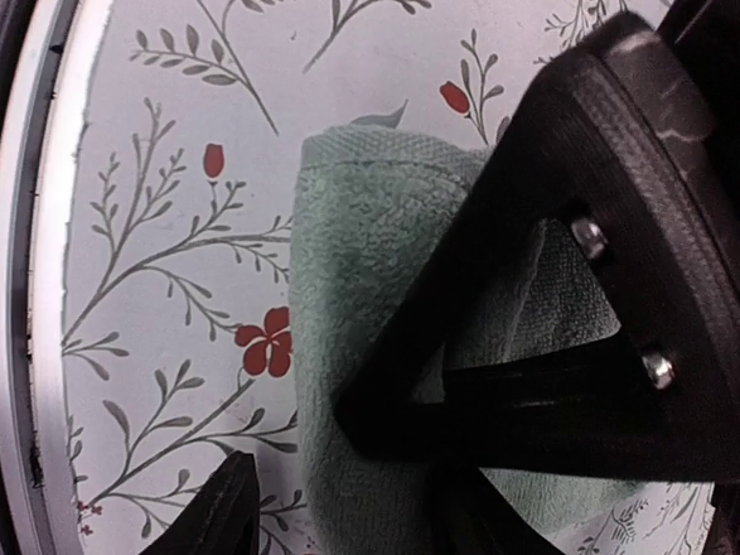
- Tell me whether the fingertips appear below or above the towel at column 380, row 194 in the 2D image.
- Below.
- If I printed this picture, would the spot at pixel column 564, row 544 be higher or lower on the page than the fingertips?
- Lower.
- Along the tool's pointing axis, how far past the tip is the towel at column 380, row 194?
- 3.0 centimeters.
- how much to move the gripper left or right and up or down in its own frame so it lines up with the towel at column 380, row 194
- Right: 0.8 centimeters, up: 5.7 centimeters.
